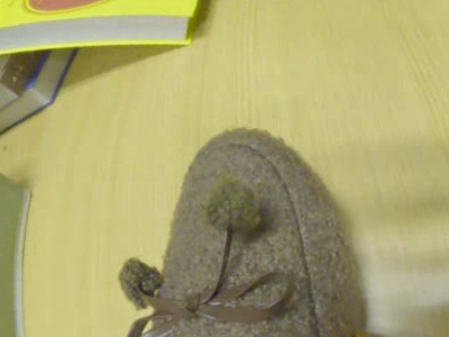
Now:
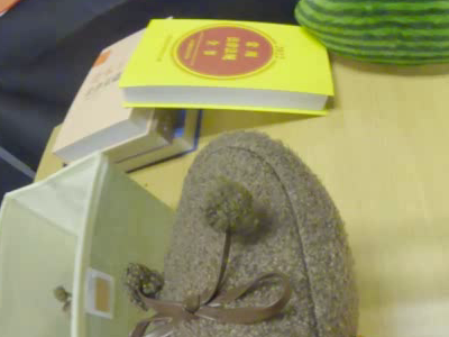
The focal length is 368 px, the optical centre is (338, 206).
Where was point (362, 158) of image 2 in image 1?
[214, 92]
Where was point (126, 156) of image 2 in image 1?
out of view
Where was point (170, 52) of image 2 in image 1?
out of view
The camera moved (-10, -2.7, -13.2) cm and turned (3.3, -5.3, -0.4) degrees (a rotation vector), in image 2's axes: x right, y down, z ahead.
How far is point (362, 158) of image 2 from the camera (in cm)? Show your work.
Match in image 1: (214, 92)
Lens distortion: too large to triangulate
Depth: about 41.5 cm
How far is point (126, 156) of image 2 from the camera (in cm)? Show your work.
Match in image 1: out of view, so can't triangulate
Depth: about 45.0 cm
